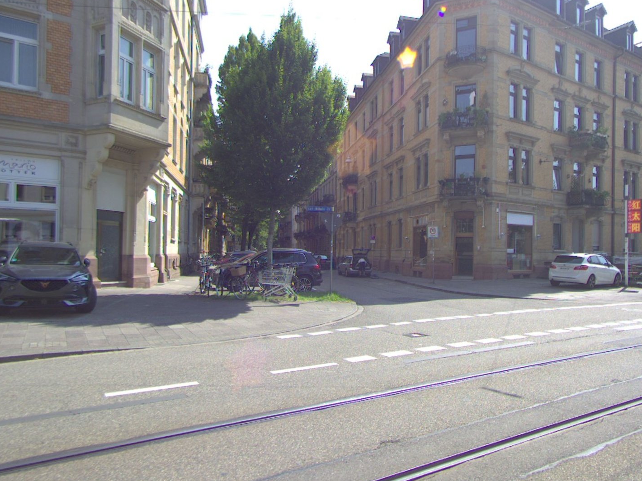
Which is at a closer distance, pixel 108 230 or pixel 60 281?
pixel 60 281

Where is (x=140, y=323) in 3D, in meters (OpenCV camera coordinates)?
(-3.42, 1.51, 8.40)

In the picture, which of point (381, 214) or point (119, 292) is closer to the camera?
point (119, 292)

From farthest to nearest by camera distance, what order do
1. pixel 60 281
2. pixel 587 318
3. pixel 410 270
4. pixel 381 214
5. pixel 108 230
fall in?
pixel 381 214, pixel 410 270, pixel 108 230, pixel 587 318, pixel 60 281

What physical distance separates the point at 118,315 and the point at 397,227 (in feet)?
86.6

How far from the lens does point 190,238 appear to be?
103 ft

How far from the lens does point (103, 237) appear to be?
15.5m

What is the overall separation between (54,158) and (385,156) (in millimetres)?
25891

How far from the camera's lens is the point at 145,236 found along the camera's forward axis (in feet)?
56.5

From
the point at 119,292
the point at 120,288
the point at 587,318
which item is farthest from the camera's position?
the point at 120,288

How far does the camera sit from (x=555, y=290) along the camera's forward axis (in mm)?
17834

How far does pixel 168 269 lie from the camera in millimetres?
22480

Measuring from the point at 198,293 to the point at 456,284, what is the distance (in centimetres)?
1213

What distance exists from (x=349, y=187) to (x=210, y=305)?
122ft

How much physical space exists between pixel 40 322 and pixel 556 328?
9.67 meters

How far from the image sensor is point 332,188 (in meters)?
56.7

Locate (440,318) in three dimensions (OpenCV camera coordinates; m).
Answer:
(2.61, 1.64, 9.72)

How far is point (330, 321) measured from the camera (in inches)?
376

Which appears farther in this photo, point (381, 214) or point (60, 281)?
point (381, 214)

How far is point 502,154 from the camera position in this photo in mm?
25414

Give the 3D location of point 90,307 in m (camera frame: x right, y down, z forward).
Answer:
(-5.08, 1.43, 9.79)

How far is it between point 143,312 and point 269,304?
126 inches

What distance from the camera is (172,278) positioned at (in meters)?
18.7
